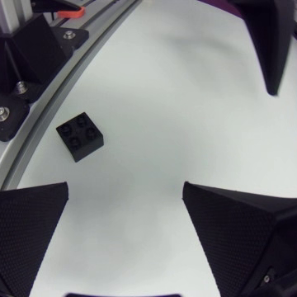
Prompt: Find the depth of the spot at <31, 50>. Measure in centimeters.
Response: about 11.4 centimeters

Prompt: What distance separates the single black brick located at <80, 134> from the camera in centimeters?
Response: about 15.5 centimeters

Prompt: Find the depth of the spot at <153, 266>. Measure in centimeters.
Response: about 13.5 centimeters

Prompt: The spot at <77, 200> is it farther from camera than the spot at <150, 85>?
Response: no

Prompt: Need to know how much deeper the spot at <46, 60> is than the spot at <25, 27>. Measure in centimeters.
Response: about 3.3 centimeters

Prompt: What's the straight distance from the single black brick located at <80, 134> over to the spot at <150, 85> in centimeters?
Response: about 11.0 centimeters

